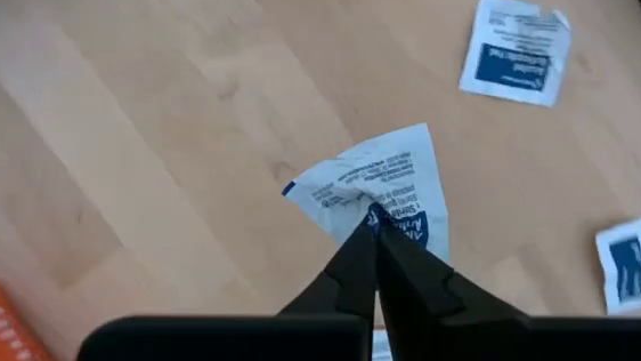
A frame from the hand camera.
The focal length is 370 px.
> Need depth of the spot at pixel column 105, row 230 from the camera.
21.2 centimeters
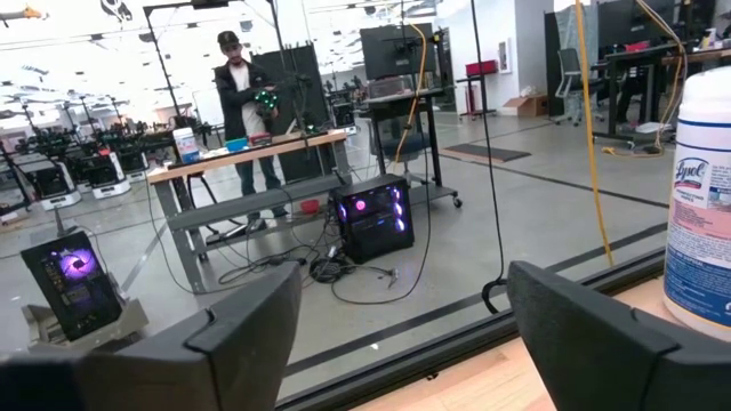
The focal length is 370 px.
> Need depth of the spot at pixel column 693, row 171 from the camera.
15.3 centimeters
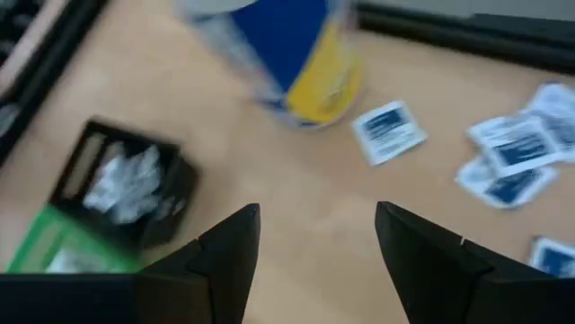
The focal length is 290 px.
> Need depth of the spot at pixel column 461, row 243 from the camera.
7.2 centimeters
